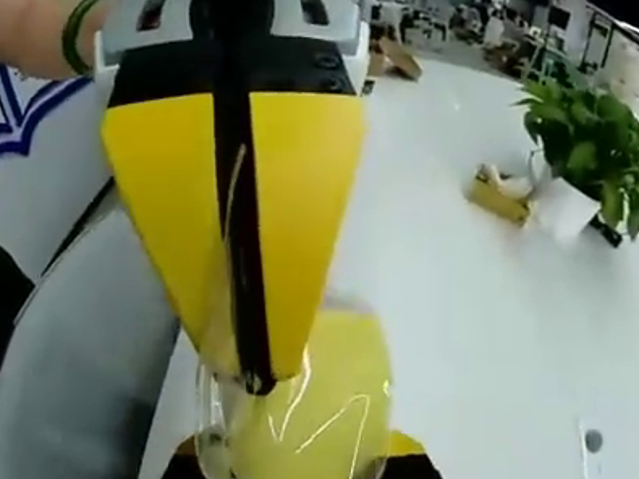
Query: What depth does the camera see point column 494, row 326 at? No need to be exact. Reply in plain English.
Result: 18in, roughly.
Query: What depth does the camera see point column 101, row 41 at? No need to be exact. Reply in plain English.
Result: 3in, roughly.
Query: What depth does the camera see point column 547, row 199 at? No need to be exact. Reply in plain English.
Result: 22in, roughly.
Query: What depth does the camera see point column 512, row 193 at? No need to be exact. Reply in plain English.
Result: 23in, roughly.
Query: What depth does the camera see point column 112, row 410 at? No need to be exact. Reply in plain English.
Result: 12in, roughly.
